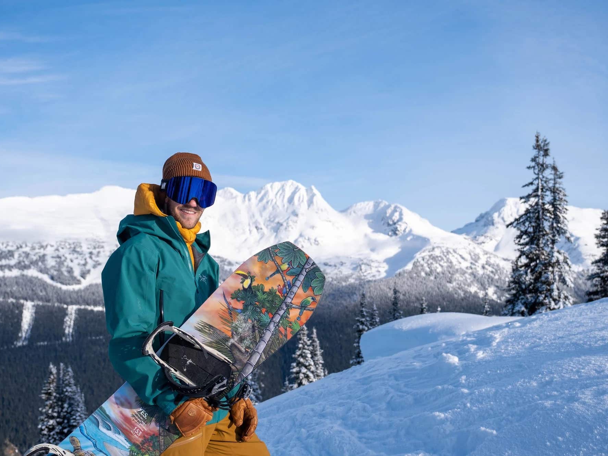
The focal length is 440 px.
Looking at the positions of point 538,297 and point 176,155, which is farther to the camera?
point 538,297

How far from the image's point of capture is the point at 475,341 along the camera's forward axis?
343 inches

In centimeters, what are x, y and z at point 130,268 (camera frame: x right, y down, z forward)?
(-94, 22, 243)

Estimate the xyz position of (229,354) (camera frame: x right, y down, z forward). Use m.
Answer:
(-0.53, 0.89, 3.13)

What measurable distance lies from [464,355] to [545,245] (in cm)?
1938

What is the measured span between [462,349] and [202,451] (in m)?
6.83

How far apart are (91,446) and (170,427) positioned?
51 cm

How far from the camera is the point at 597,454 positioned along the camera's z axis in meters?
3.85

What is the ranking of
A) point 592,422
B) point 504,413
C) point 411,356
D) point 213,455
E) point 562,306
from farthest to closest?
point 562,306 > point 411,356 > point 504,413 > point 592,422 > point 213,455

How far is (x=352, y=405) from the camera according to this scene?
7766mm

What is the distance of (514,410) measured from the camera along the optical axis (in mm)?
5019

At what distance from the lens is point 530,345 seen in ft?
24.2

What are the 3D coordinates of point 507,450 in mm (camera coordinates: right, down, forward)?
(2050, 2244, 4403)

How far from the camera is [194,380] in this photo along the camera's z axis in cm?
259

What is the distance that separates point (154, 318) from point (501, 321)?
39.0ft

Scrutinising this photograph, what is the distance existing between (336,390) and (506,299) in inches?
1105

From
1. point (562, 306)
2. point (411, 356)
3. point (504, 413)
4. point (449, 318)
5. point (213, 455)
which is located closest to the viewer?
point (213, 455)

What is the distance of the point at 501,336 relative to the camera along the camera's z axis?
28.0ft

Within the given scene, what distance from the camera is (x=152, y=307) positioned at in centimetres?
250

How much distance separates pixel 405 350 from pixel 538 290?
16532 millimetres

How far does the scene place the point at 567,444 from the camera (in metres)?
4.10

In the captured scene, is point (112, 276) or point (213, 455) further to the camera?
point (213, 455)

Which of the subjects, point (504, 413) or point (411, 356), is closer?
point (504, 413)
